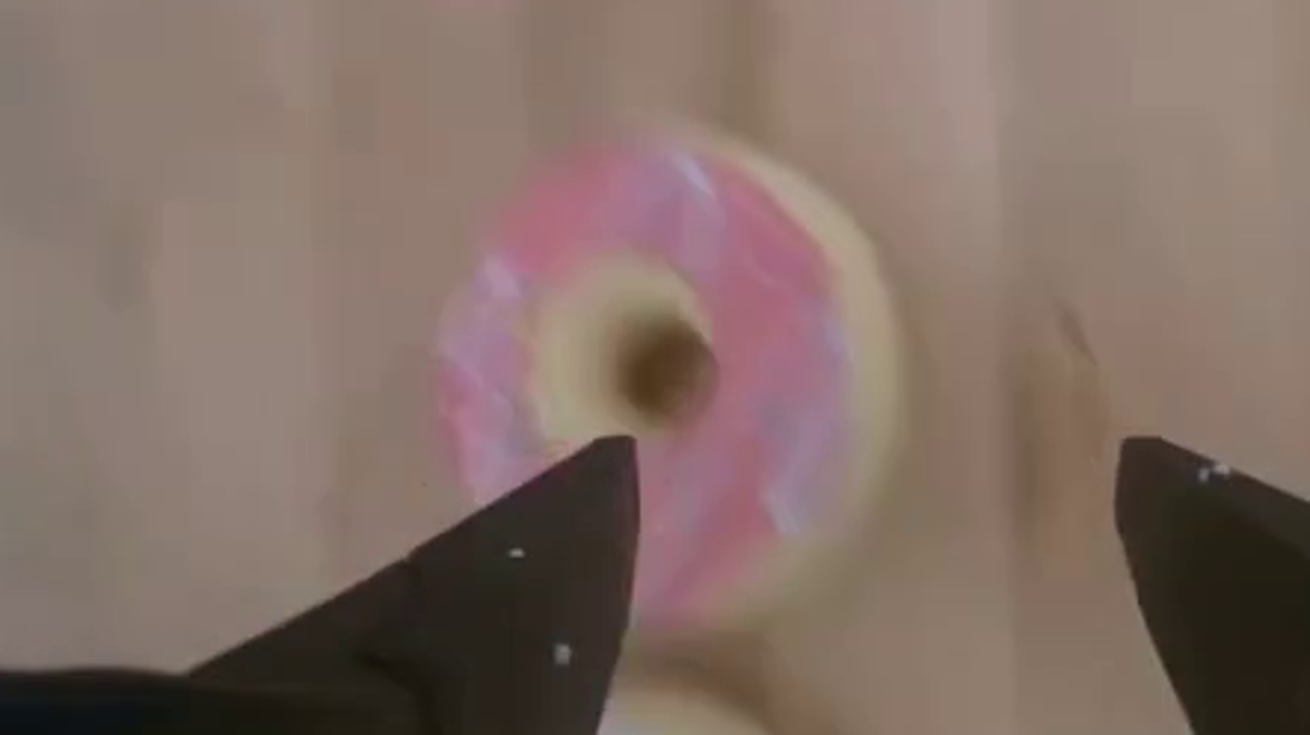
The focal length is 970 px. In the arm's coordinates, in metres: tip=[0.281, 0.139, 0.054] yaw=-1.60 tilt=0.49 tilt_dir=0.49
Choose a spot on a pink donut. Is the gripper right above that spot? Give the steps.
Pink donut: pixel (659, 205)
Where the gripper would land: (950, 444)
Offset right in the picture ~ -0.041 m
Offset up in the picture ~ 0.038 m
Picture right, in the arm's axes = (cos(yaw), sin(yaw)) = (cos(-1.60), sin(-1.60)) = (-0.029, -1.000)
Picture up, in the arm's axes = (-sin(yaw), cos(yaw)) = (1.000, -0.029)
Move = offset right * picture right + offset up * picture up = -0.041 * (-0.029, -1.000) + 0.038 * (1.000, -0.029) = (0.039, 0.040) m
New position = tip + move = (0.281, 0.139) + (0.039, 0.040) = (0.320, 0.179) m
Distance to move = sqrt(0.039**2 + 0.040**2) = 0.056 m
Lined up (within 0.02 m)? 0.056 >= 0.02, so no
